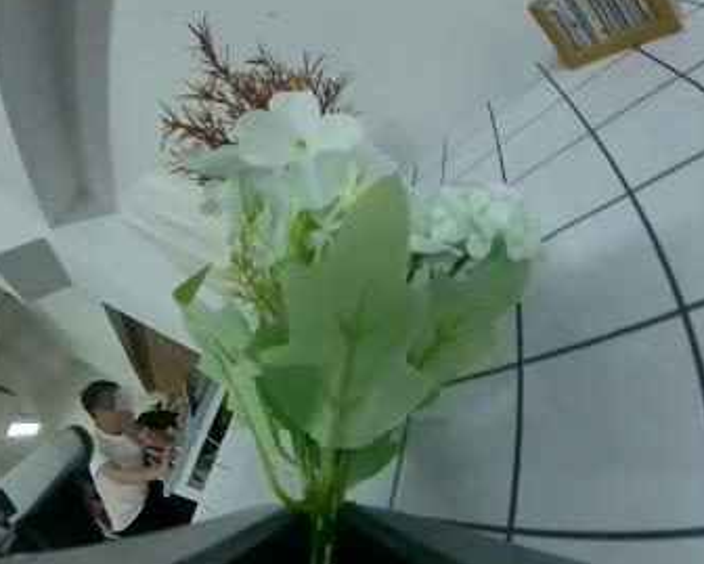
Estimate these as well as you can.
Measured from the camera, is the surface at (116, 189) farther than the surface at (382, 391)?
Yes.
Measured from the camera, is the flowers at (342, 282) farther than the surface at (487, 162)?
No.
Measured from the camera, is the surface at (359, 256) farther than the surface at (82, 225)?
No.
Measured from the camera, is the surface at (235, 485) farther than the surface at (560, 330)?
Yes.
